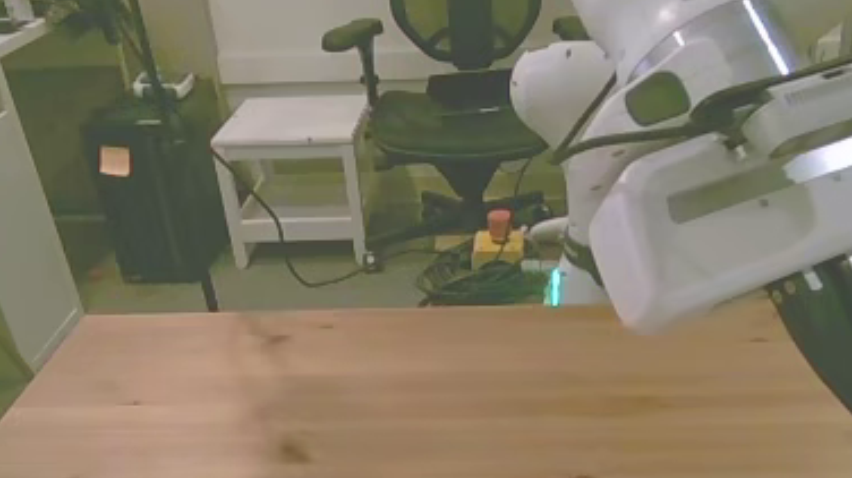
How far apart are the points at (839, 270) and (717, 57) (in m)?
0.116
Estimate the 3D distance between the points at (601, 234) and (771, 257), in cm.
7.9
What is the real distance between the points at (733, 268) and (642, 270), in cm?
4.5
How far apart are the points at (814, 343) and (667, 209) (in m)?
0.097
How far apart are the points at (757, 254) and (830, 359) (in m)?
0.063
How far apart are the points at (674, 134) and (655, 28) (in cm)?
5.9
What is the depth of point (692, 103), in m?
0.411
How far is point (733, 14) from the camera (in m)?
0.421
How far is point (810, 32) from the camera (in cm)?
50.2
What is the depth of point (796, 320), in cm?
43.2
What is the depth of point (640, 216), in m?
0.400
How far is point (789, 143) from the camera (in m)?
0.437
